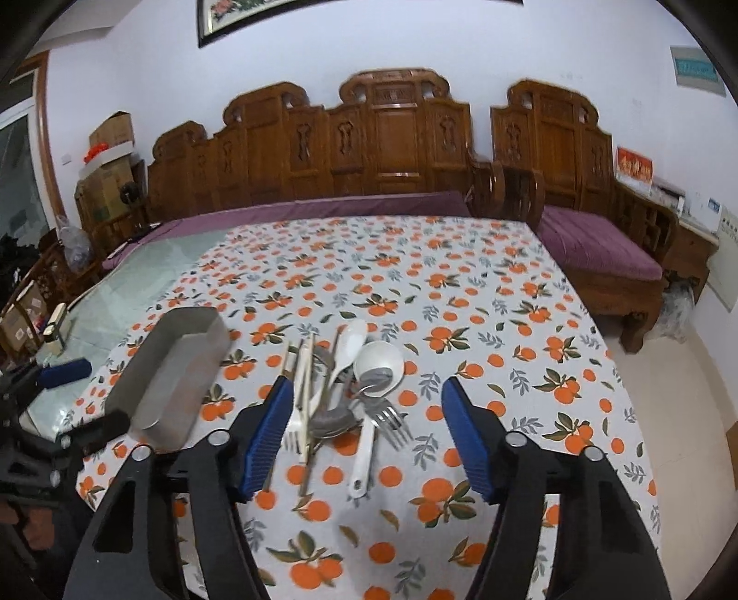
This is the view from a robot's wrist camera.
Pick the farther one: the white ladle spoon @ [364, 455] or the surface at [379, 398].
the surface at [379, 398]
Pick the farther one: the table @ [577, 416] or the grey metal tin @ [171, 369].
the grey metal tin
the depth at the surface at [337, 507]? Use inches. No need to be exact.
8 inches
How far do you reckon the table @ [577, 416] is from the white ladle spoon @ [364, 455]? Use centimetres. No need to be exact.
24 centimetres
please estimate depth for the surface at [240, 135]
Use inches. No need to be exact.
49 inches
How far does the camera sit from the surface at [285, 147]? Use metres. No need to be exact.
1.24 metres
